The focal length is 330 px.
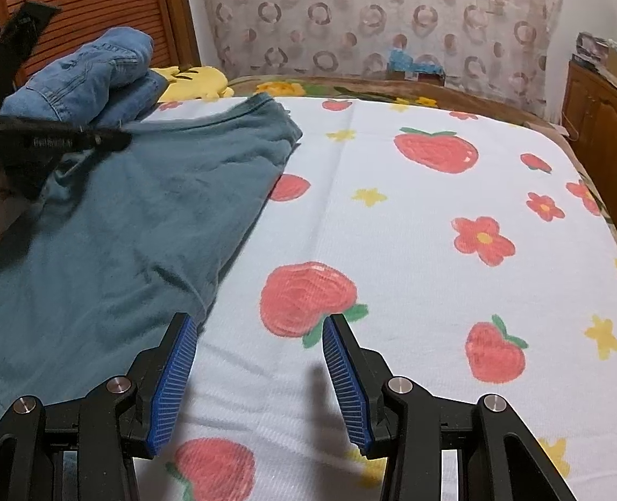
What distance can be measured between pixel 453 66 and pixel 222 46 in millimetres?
1511

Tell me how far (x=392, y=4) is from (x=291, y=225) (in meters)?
1.97

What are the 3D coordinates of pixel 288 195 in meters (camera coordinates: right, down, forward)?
(-0.013, -0.036, 0.224)

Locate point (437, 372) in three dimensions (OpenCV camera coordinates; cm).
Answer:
(5.4, 5.0, 12.8)

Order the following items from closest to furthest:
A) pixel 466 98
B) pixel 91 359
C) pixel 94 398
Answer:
pixel 94 398
pixel 91 359
pixel 466 98

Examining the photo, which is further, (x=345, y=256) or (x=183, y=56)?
(x=183, y=56)

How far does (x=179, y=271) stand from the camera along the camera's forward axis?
153 millimetres

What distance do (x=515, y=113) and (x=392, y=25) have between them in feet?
3.05

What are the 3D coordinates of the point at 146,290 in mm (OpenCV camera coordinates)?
(-76, 19, 148)

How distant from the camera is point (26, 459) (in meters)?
0.04

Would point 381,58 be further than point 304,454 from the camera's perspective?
Yes

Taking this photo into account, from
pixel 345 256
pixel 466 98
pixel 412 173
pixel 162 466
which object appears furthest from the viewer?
pixel 466 98

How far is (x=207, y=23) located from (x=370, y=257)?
2.41 meters

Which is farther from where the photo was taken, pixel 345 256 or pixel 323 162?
pixel 323 162

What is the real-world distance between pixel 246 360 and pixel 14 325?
13.7 centimetres

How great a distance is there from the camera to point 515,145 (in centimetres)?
27.5

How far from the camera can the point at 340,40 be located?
1766mm

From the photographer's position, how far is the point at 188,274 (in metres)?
0.15

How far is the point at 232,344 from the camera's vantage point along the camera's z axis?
0.14 m

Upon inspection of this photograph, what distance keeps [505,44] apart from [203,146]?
1.98 metres

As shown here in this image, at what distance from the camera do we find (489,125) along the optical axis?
30.6cm

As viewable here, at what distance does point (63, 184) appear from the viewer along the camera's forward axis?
0.819 ft

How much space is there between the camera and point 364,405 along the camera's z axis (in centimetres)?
7.8
